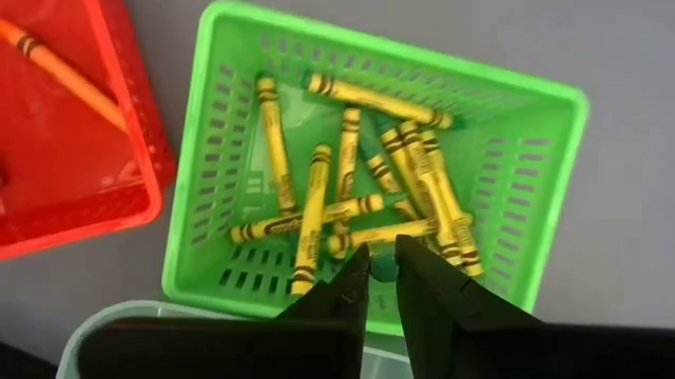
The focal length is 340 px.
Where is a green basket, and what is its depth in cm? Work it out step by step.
Location: (548, 100)
Endpoints: (182, 145), (553, 237)
Apparent span = √((553 − 182)² + (237 − 145)²) = 382 px
True span ≈ 15.1 cm
Depth = focal length × true span ÷ apparent span = 340 × 15.1 ÷ 382 = 13.4 cm
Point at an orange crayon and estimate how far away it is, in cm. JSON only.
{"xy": [63, 68], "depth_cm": 15.6}
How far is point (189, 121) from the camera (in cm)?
12.1
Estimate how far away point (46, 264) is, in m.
0.177
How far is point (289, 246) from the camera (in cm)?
18.3
